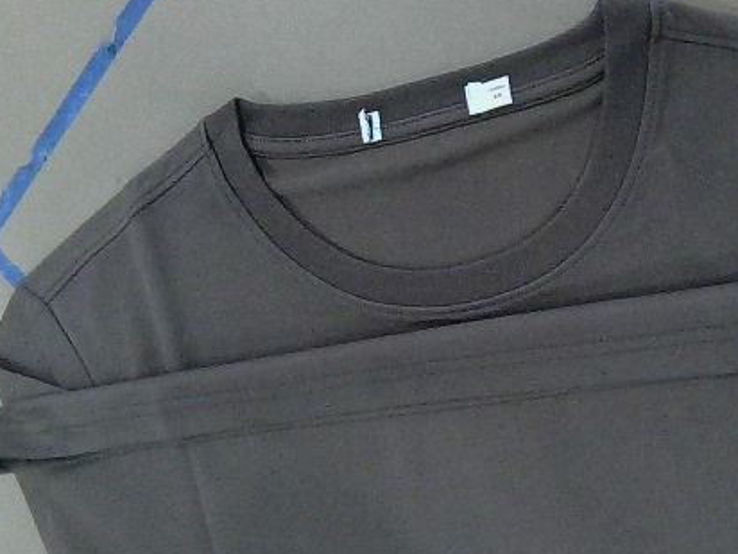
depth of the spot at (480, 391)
Roughly 36.3 cm
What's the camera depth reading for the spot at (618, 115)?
Roughly 32.9 cm
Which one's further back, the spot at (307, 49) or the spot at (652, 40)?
The spot at (307, 49)
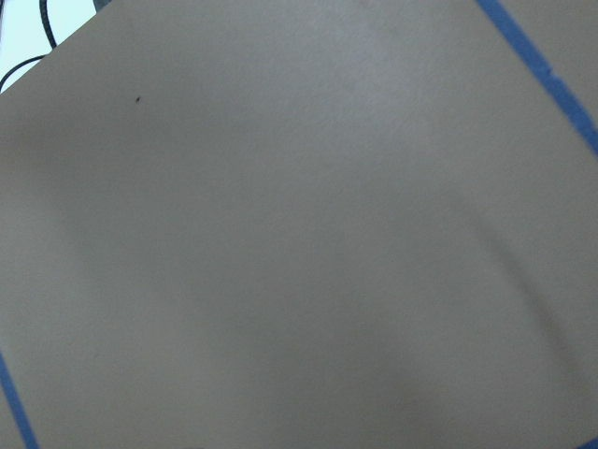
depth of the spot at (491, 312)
Roughly 23.9 cm
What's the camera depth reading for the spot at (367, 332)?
Roughly 25.3 cm
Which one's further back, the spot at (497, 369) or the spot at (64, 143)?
The spot at (64, 143)
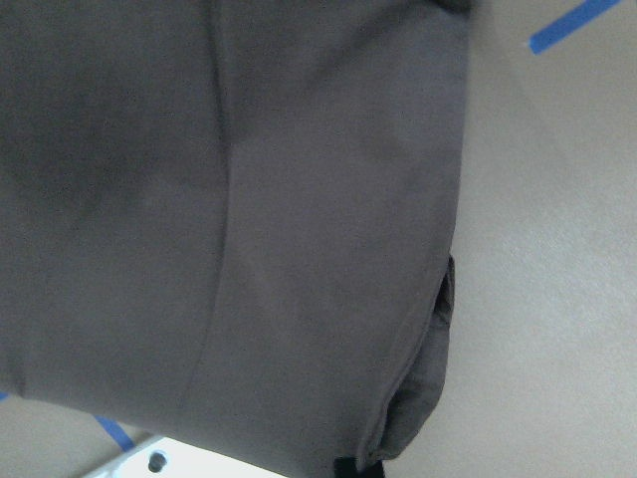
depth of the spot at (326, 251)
Roughly 24.7 cm
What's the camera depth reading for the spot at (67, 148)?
Roughly 25.9 cm
